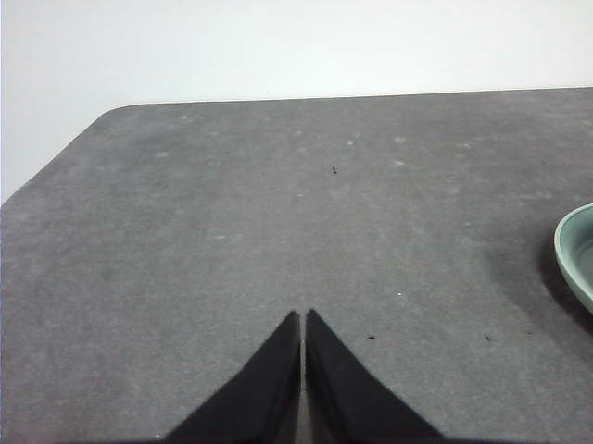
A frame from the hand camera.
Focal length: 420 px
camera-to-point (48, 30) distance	62.5 cm
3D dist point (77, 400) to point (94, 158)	35.5 cm
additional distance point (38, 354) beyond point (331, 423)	18.5 cm
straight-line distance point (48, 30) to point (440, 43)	59.4 cm
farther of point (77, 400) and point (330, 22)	point (330, 22)
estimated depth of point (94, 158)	51.4 cm
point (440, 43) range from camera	66.4 cm
